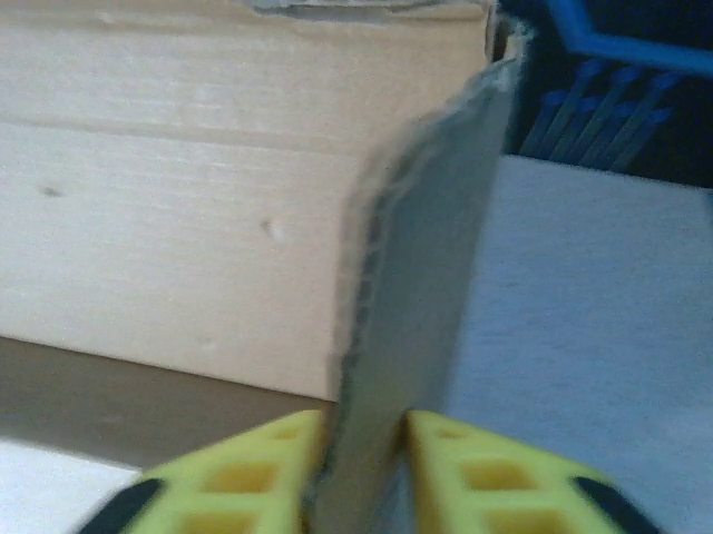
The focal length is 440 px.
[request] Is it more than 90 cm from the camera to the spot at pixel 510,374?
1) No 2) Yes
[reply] 1) No
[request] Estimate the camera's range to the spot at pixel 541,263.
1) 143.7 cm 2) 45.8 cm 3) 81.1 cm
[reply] 2) 45.8 cm
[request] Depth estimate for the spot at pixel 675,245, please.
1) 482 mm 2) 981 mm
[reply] 1) 482 mm
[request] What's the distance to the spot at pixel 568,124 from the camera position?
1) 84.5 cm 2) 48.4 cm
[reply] 2) 48.4 cm
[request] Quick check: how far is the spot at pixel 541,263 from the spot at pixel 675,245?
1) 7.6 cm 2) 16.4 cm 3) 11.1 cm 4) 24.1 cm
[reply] 2) 16.4 cm
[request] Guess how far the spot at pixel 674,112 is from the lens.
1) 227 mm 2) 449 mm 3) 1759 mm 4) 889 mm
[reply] 2) 449 mm
